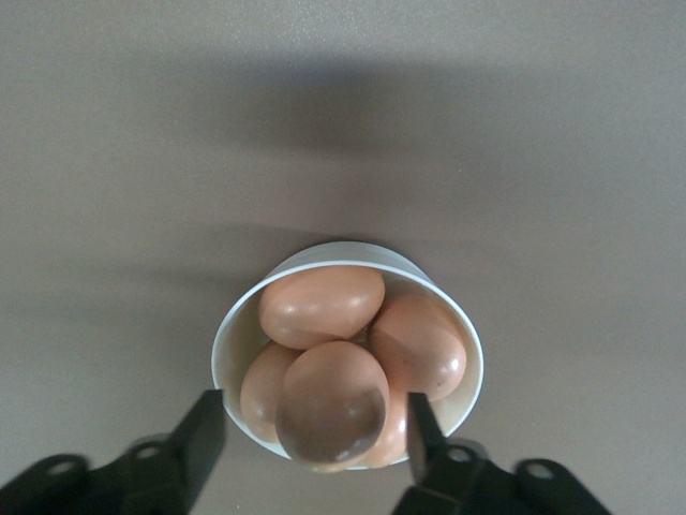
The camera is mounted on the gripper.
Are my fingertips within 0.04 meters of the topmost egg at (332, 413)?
Yes.
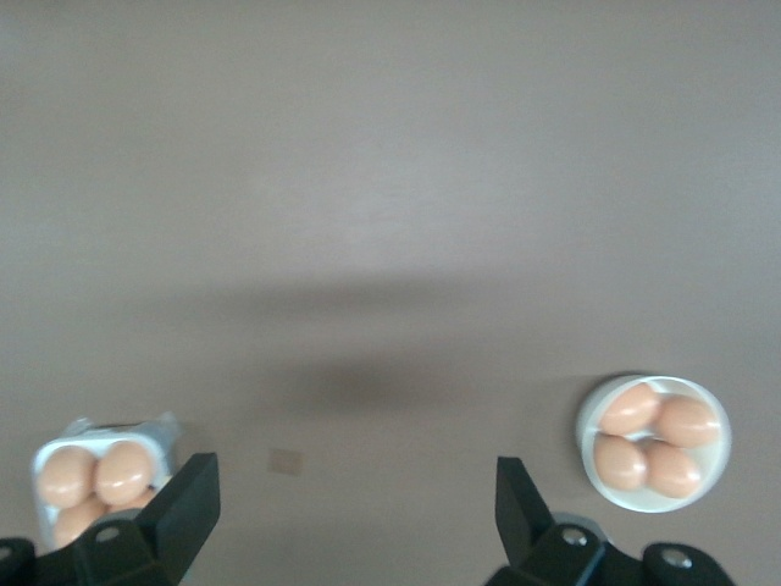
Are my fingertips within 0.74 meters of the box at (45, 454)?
Yes.
